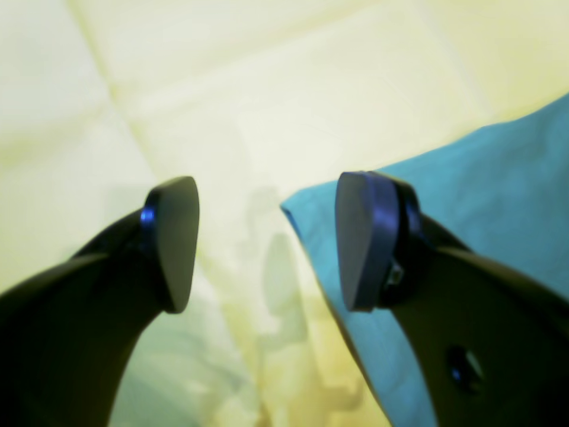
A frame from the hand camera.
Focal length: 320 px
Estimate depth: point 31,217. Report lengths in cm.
about 18.6 cm
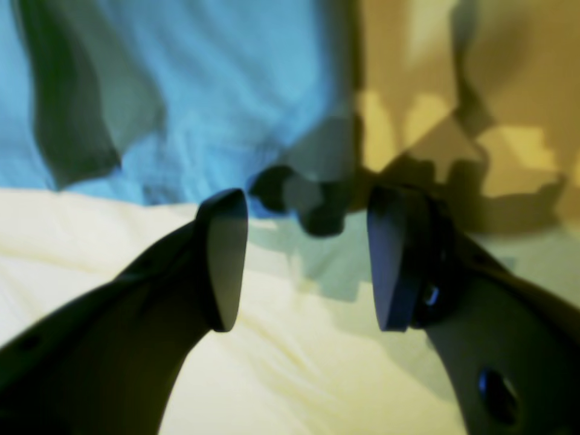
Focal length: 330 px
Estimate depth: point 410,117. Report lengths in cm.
about 10.0 cm
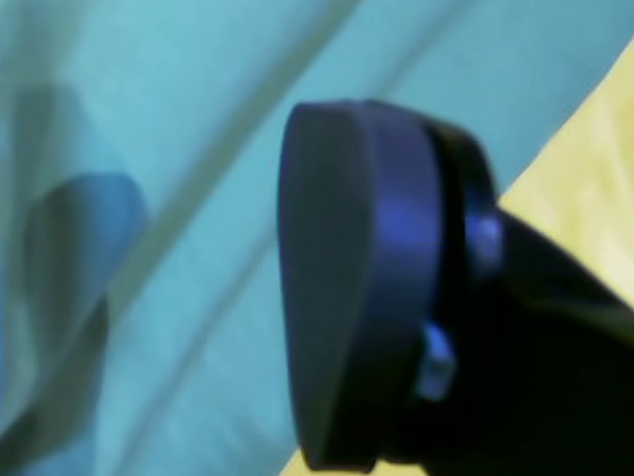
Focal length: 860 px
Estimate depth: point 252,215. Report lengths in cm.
about 19.5 cm
